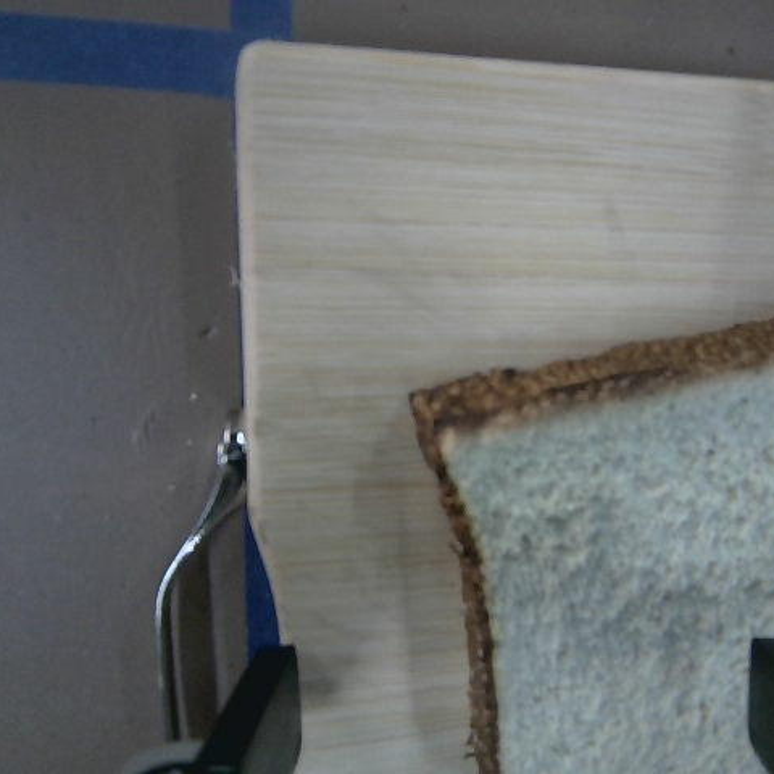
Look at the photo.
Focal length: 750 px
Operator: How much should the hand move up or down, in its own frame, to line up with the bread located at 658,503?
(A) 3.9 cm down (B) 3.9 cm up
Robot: B
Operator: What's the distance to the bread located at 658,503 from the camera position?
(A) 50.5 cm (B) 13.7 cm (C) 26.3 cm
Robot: B
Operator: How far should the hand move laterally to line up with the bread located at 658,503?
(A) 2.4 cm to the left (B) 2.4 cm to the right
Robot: B
